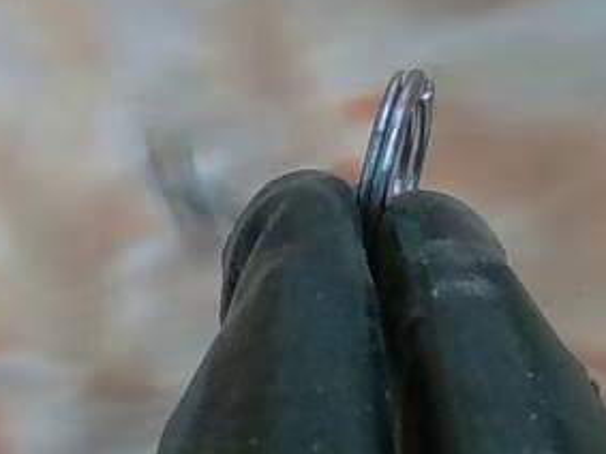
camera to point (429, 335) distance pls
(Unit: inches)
2.6 in, roughly.

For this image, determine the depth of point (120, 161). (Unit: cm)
The depth is 27.8 cm.

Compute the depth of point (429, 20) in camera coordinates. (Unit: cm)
24.2 cm, roughly.

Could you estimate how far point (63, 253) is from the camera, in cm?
That's 30.4 cm.

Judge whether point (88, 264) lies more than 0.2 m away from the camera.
Yes.

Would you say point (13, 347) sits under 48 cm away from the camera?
Yes.

